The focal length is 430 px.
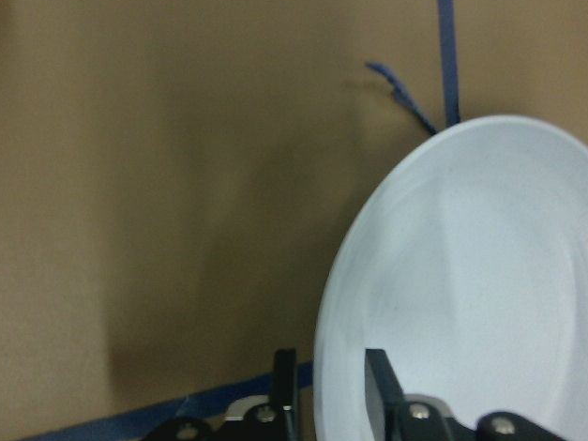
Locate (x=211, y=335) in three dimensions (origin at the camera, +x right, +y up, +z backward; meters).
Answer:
(-0.031, -0.043, -0.164)

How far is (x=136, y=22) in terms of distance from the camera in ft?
0.507

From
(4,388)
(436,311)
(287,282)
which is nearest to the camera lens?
(4,388)

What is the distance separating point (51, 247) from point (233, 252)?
0.062m

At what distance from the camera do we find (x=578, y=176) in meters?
0.210

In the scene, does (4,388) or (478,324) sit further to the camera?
(478,324)

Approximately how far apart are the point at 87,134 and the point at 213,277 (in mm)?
66

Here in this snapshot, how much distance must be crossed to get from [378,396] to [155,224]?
0.311 ft

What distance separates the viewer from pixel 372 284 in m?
0.181

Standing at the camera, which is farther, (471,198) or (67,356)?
(471,198)

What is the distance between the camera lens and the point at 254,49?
17.2cm

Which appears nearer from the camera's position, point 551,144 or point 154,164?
point 154,164

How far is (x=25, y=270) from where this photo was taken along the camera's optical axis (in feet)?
0.464

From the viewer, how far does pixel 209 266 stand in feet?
0.539

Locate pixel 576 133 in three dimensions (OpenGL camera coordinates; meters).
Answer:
(0.161, 0.050, -0.246)

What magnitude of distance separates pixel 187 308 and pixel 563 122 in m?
0.225

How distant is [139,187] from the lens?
6.10 inches

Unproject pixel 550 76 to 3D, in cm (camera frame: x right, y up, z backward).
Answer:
(14.1, 7.9, -23.8)

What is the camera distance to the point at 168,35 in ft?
0.522

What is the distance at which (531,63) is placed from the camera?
232 millimetres

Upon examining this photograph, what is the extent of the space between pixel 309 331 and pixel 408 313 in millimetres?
45

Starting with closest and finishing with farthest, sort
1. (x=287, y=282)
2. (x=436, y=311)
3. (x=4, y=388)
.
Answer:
(x=4, y=388), (x=287, y=282), (x=436, y=311)

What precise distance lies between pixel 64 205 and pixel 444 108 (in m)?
0.170
